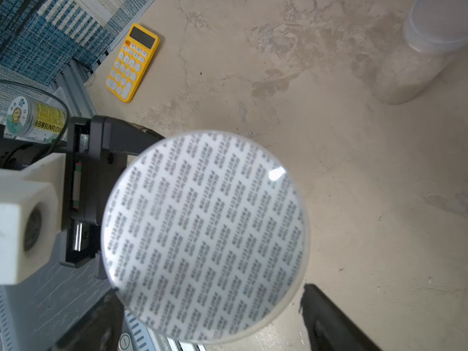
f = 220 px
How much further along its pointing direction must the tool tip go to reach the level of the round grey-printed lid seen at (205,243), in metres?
Approximately 0.005 m.
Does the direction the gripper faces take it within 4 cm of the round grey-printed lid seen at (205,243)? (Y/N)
Y.
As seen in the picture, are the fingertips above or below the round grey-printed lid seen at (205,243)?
Below.
